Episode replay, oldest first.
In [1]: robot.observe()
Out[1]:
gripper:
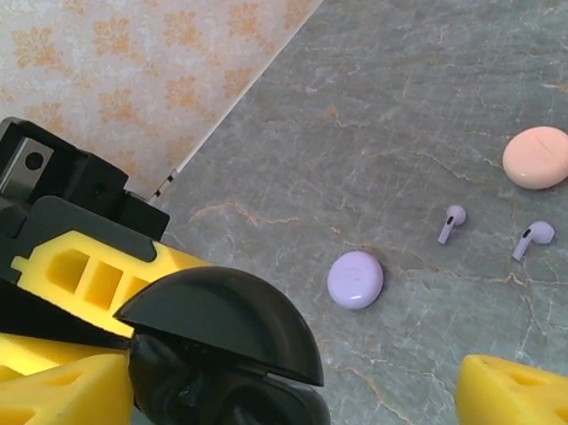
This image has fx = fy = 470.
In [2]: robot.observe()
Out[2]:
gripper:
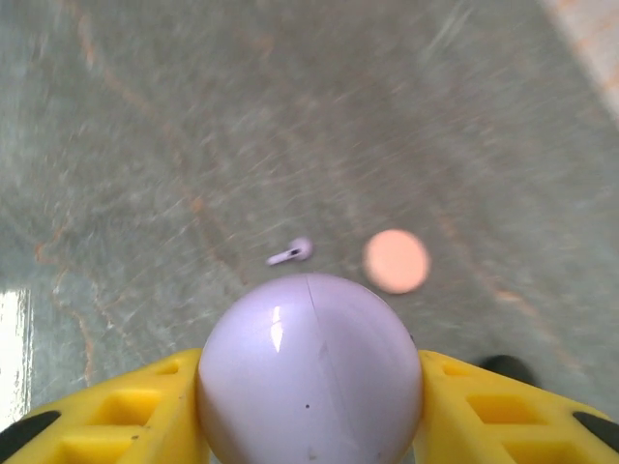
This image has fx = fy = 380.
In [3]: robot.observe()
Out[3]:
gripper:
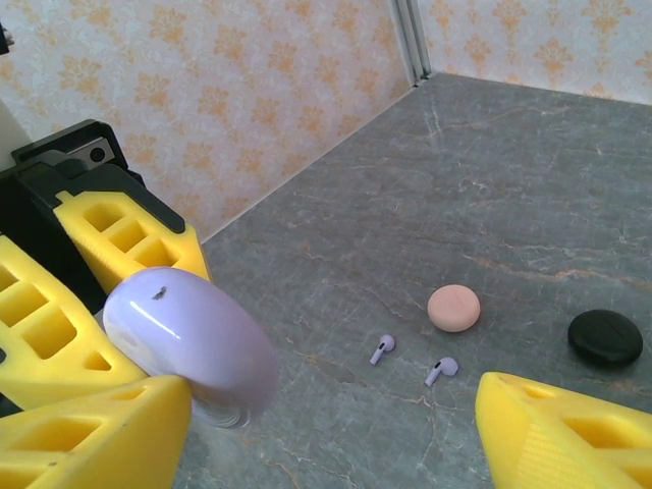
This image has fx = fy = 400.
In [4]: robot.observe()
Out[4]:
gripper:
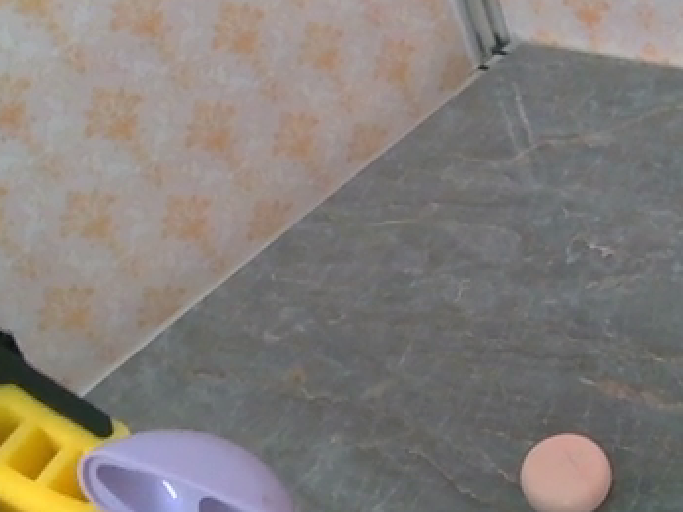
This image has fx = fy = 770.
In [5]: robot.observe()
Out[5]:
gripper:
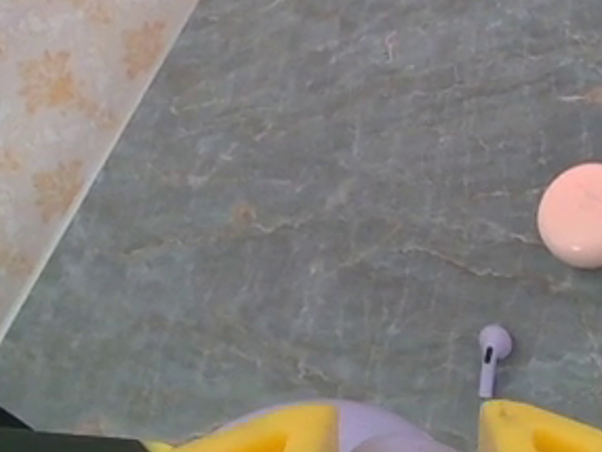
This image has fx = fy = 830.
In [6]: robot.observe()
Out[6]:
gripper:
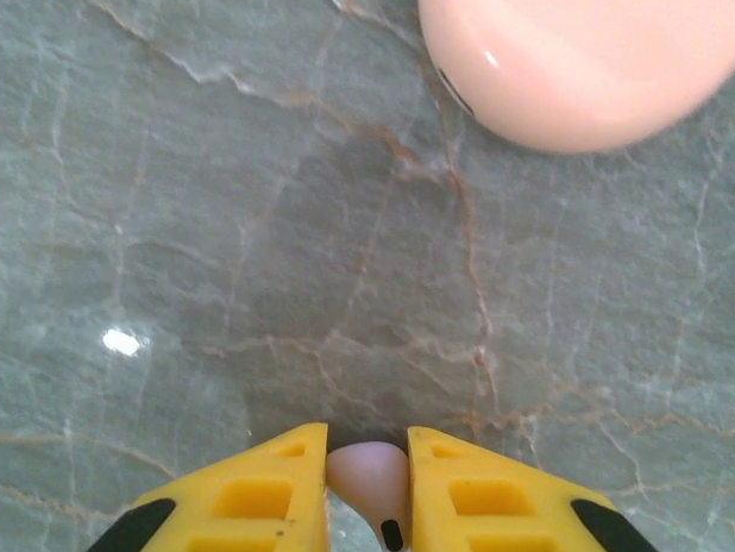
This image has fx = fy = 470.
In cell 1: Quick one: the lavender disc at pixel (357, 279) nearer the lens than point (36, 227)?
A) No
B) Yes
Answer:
A
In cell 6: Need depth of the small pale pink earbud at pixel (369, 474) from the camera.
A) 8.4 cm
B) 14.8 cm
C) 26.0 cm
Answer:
A
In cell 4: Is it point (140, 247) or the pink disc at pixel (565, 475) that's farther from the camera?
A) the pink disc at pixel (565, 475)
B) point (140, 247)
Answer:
B
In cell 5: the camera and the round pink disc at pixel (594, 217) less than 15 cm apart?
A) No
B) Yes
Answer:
A
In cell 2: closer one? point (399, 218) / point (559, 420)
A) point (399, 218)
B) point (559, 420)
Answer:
B
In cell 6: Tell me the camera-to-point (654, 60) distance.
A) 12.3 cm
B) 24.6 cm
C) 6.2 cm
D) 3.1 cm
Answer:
C
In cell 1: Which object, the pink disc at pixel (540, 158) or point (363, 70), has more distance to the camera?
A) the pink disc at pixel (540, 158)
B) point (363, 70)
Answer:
B
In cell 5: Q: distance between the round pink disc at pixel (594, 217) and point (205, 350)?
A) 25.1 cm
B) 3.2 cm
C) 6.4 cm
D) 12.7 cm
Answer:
A
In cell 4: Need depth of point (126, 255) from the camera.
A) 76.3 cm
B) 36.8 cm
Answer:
A
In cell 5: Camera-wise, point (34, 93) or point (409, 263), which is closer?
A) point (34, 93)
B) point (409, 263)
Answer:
B
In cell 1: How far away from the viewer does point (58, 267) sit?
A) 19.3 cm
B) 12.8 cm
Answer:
B
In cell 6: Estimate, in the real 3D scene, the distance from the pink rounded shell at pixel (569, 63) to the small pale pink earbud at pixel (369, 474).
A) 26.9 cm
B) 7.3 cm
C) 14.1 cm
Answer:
B
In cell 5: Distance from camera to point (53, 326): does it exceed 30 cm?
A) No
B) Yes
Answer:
B
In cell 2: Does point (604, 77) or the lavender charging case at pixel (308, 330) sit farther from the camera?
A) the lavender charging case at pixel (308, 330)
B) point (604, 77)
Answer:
B
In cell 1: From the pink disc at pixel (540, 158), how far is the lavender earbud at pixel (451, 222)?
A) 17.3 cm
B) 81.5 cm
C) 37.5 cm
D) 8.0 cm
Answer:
D
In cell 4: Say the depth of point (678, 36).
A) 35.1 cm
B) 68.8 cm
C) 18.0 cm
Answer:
B
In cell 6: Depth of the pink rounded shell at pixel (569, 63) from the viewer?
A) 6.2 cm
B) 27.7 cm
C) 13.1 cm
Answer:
A
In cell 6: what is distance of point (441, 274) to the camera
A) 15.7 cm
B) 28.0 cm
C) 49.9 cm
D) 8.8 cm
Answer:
D
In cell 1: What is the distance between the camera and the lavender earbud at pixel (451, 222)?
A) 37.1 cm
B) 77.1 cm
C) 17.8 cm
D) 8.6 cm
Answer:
A
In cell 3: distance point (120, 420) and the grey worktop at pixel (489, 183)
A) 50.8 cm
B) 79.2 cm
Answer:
A
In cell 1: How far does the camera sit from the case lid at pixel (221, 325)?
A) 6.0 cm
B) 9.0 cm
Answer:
B
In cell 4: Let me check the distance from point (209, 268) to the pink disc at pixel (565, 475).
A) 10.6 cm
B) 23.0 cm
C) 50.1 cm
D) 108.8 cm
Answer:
C
